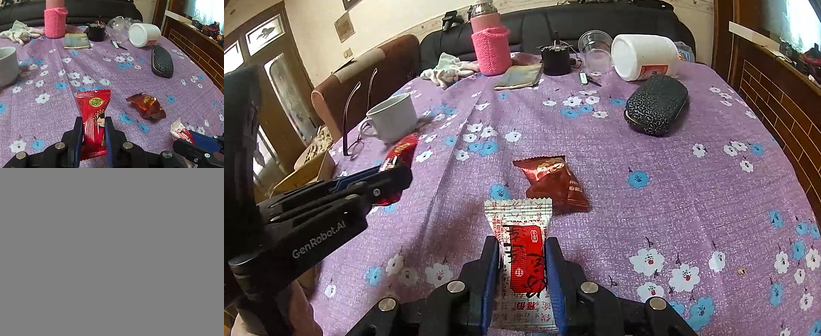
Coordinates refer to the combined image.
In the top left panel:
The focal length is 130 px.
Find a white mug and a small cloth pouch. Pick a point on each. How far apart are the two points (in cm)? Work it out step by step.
White mug: pixel (0, 67), depth ≈ 19.9 cm
Small cloth pouch: pixel (77, 40), depth ≈ 41.8 cm
Offset in the image plane ≈ 17.1 cm
Depth offset = 41.8 − 19.9 = 21.9 cm
Distance = √(offset in the image plane² + depth offset²) = √(17.1² + 21.9²) = 27.8 cm
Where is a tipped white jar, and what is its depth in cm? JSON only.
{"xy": [144, 34], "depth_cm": 38.2}
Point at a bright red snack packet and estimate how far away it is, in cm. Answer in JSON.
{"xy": [94, 113], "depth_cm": 11.7}
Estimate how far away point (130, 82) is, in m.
0.278
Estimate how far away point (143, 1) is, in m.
1.404
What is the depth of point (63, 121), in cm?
19.3
